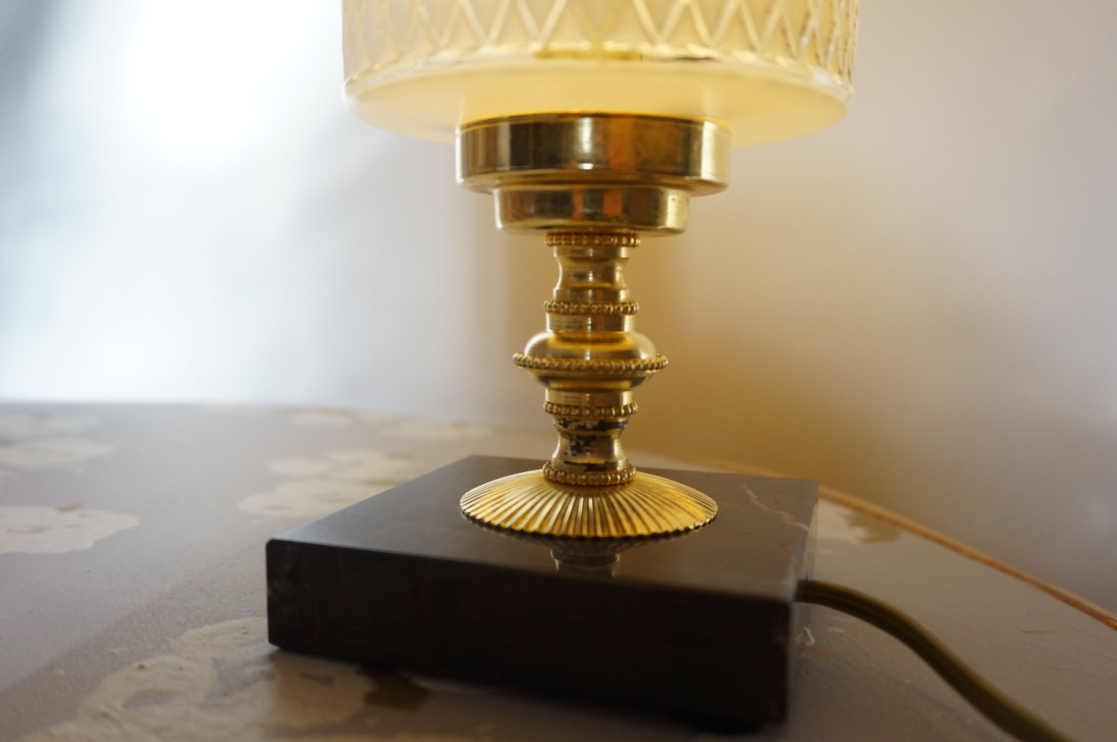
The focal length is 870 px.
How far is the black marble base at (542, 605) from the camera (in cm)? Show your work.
Edge pixels: (267, 544), (792, 619)
Actual size ≈ 13.0 cm
Size in pixels = √((792 - 267)² + (619 - 544)²) = 530 px
Depth = focal length · actual size / size in pixels = 870 · 13.0 / 530 = 21.3 cm
